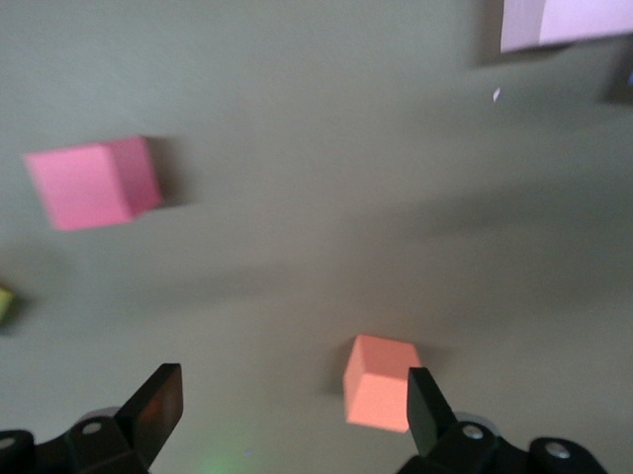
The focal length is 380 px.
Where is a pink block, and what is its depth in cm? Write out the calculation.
Location: (93, 185)
Edge pixels: (87, 145), (101, 225)
Span in pixels = sqrt((101 - 87)^2 + (225 - 145)^2) = 81 px
Physical span ≈ 6.2 cm
Distance = focal length * physical span / span in pixels = 380 * 6.2 / 81 = 29.1 cm
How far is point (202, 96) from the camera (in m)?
0.312
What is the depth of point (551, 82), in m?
0.300
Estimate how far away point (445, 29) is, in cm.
28.8
